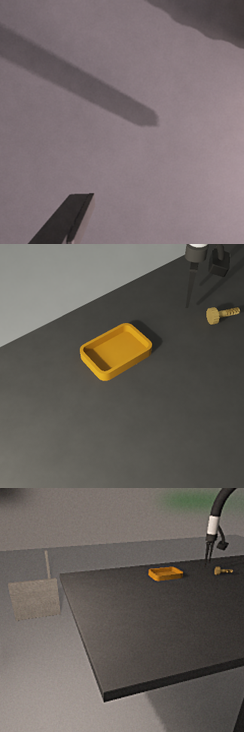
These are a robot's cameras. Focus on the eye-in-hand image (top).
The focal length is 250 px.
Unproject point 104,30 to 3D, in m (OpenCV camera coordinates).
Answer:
(-0.007, -0.038, 0.107)

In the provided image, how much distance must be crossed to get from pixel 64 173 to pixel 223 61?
0.290ft

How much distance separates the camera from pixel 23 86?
0.117m

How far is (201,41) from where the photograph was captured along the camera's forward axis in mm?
102

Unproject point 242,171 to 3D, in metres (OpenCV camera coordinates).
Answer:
(0.056, 0.023, 0.112)

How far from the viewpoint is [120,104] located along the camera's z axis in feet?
0.371

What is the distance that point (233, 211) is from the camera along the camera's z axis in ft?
0.385

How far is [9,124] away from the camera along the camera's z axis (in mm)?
122

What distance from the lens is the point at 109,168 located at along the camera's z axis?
0.121m

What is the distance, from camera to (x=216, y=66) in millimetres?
103

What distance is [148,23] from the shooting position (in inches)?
4.07

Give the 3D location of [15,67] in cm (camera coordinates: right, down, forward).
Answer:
(-4.6, -2.4, 11.6)

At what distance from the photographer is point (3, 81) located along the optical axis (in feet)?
0.387
